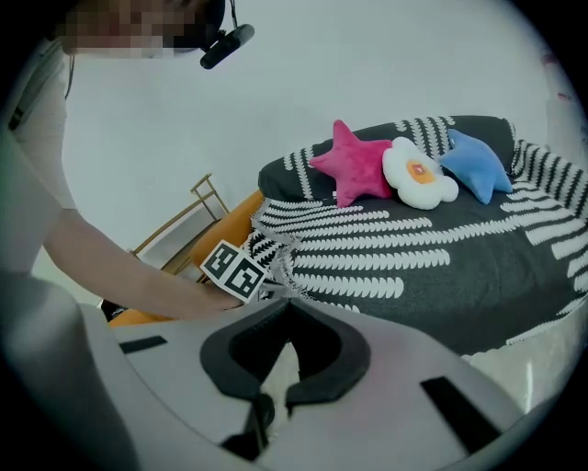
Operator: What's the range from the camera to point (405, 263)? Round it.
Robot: 0.27 m
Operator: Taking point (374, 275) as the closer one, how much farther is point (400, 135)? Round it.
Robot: 0.16 m
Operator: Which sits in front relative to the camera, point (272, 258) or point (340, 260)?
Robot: Point (340, 260)
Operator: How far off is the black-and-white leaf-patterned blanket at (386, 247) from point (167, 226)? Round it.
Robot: 0.96 m
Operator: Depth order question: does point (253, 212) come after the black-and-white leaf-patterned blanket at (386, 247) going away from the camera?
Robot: Yes
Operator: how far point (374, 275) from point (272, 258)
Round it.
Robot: 0.32 m
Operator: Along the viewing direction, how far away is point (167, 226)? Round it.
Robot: 0.60 m
